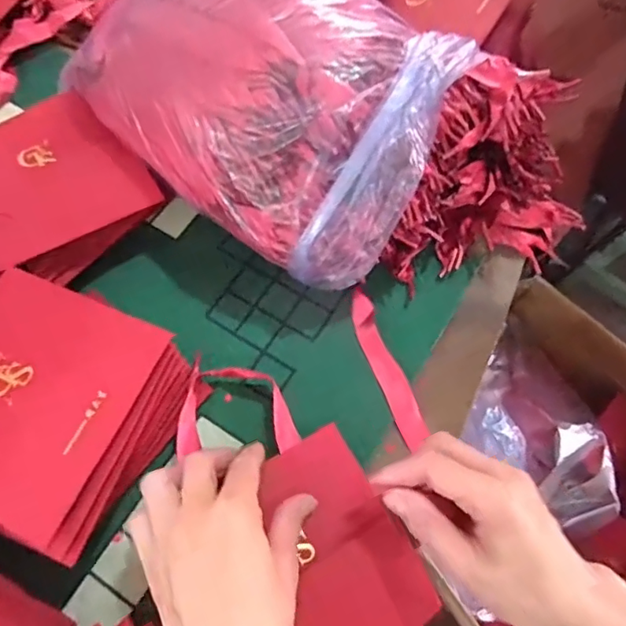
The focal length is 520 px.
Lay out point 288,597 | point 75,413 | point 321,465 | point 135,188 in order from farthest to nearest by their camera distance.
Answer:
point 135,188 → point 321,465 → point 75,413 → point 288,597

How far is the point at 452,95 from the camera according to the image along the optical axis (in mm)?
371

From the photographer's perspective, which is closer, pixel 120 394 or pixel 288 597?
pixel 288 597

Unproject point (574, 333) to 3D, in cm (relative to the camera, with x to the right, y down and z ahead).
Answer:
(39.2, 3.0, 77.5)

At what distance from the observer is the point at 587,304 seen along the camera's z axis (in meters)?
1.004

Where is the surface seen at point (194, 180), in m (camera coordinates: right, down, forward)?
(-0.086, -0.097, 0.380)

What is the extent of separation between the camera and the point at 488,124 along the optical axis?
384mm

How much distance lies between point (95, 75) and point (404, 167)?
247 millimetres

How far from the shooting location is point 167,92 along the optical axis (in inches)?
14.11

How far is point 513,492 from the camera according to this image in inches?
11.42

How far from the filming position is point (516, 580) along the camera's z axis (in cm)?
27.7

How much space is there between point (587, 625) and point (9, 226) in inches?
17.90

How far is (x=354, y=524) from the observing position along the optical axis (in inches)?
13.83

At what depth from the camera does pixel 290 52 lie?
33.7cm

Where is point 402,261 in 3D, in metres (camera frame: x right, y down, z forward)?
(0.075, -0.043, 0.434)

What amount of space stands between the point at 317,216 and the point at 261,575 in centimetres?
21.7

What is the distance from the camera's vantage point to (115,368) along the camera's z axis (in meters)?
0.341

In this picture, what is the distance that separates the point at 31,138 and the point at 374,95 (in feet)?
0.948

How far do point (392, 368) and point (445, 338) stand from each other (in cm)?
5.7

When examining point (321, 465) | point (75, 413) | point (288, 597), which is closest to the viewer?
point (288, 597)

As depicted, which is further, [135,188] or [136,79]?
[135,188]

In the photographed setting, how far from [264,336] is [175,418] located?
0.312 ft

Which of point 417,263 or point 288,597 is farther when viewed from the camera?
point 417,263
